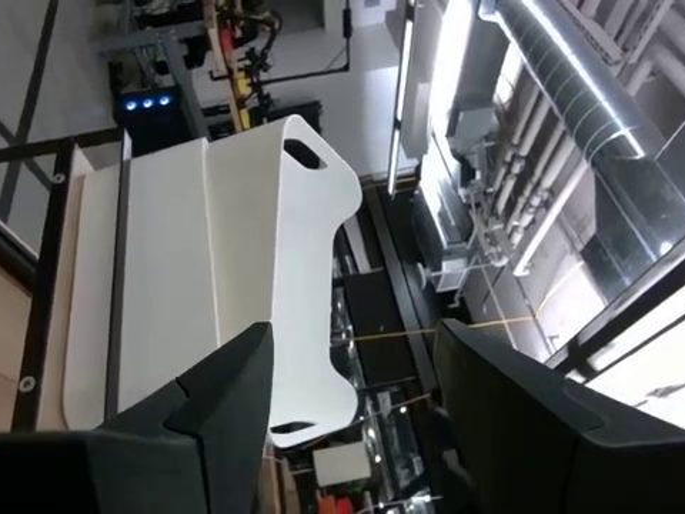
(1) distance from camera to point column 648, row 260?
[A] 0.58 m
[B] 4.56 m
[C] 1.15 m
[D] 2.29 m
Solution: D
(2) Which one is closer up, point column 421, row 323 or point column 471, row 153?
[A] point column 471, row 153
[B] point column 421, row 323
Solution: A
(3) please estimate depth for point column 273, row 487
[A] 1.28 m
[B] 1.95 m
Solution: B
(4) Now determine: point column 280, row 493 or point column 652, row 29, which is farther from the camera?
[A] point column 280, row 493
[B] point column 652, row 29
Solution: B
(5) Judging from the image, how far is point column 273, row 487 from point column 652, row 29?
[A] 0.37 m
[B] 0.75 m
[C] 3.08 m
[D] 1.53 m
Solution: C
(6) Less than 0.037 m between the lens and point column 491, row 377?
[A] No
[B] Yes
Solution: A
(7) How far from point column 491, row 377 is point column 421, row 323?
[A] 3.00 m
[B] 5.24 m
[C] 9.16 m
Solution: B
